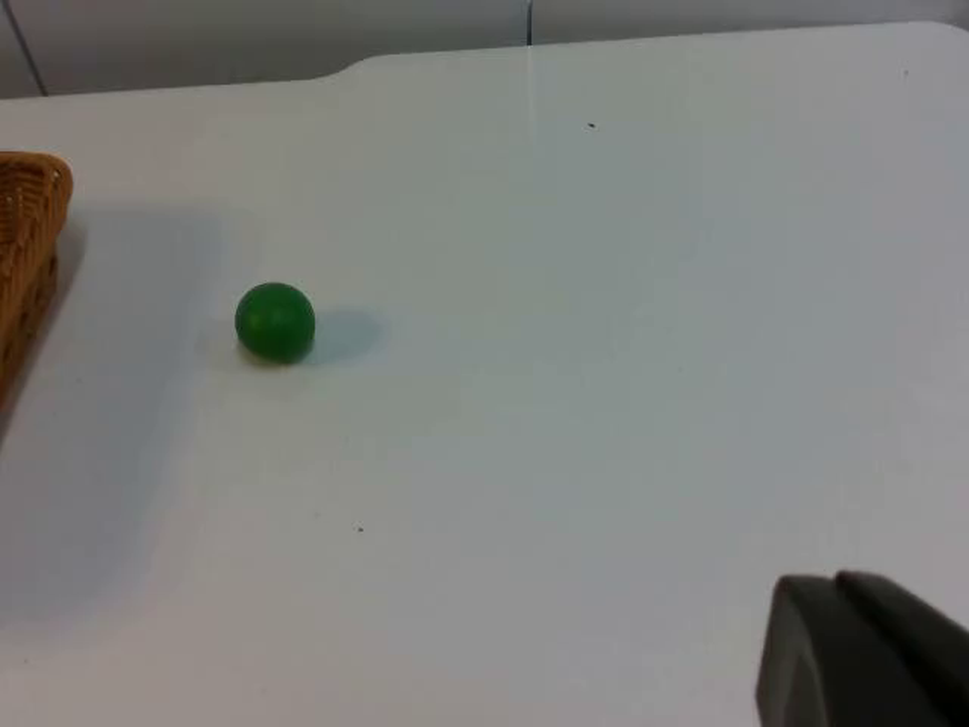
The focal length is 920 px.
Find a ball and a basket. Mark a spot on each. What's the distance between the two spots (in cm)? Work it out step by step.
Ball: at (274, 321), depth: about 49.4 cm
Basket: at (29, 227), depth: about 49.2 cm
Offset in the image plane: about 13.7 cm
Depth offset = 49.4 - 49.2 = 0.2 cm
Straight-line distance = sqrt(offset in the image plane^2 + depth offset^2) = sqrt(13.7^2 + 0.2^2) = 13.7 cm
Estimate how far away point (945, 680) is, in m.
0.094
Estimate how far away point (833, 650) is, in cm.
9.8
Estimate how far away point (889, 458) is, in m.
0.466
